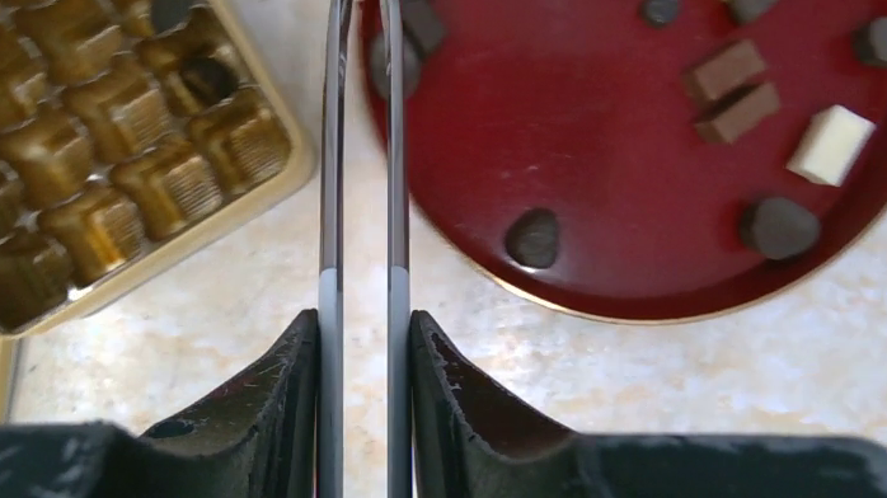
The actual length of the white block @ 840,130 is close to 39 millimeters.
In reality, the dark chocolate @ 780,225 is 37 millimeters wide.
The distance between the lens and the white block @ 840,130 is 281 millimeters.
